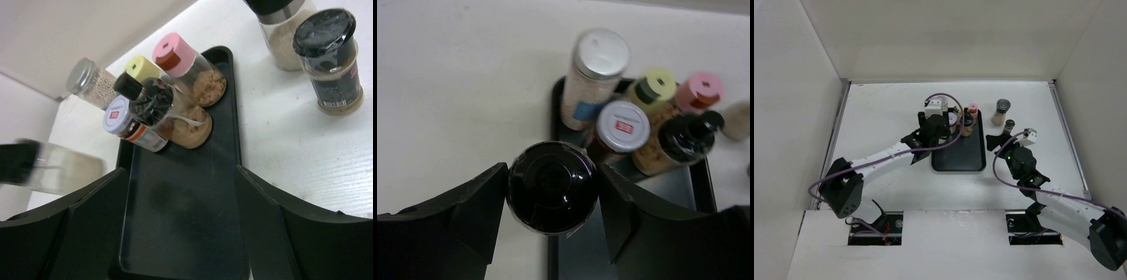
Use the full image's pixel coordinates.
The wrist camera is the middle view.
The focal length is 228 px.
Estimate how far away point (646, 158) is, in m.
0.31
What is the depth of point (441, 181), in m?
0.32
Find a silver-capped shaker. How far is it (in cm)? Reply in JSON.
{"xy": [595, 76], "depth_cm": 22.6}
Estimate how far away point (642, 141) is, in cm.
26.2
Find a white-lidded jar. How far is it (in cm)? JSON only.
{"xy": [621, 125], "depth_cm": 26.5}
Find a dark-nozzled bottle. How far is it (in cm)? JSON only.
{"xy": [683, 140], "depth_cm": 25.2}
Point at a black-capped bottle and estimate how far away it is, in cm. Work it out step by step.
Pixel: (552, 189)
Opposite edges: (552, 141), (552, 234)
Apparent size = 234 - 141 = 93 px
Physical size ~ 5.4 cm
Depth = focal length * physical size / apparent size = 228 * 5.4 / 93 = 13.2 cm
